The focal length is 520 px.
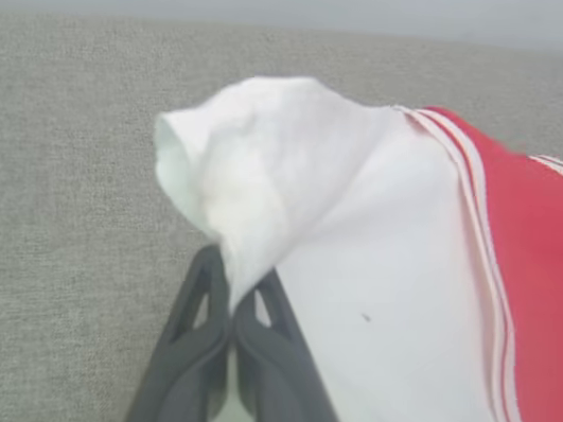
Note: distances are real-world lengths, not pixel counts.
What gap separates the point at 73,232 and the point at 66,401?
0.074 metres

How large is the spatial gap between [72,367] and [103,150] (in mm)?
112

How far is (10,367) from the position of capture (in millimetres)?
188

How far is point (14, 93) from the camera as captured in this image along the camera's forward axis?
270 mm

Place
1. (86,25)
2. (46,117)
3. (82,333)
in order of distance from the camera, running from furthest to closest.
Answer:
(86,25), (46,117), (82,333)

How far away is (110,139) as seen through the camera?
0.264 metres

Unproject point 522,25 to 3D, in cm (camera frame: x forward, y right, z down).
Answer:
(62.4, 28.0, -21.7)

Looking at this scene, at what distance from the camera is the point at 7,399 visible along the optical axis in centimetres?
18.1

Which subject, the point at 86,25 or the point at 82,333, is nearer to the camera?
the point at 82,333

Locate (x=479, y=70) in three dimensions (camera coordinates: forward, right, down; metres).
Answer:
(0.399, 0.147, -0.105)

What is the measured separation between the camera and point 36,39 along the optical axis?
0.305 m

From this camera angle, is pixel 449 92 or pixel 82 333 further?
pixel 449 92

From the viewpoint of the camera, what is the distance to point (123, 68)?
30.3cm

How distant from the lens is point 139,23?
0.341m

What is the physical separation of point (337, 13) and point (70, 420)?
48.2 centimetres

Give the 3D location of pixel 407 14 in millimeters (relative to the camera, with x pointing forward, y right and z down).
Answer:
(574, 135, -213)

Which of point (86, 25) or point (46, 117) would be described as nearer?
point (46, 117)

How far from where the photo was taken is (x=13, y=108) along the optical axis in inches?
10.32

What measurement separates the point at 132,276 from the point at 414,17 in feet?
1.568

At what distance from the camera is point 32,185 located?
0.775 ft

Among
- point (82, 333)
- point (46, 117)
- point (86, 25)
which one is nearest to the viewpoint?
point (82, 333)

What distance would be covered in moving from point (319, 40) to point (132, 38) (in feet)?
0.432

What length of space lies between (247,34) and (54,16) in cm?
12.6
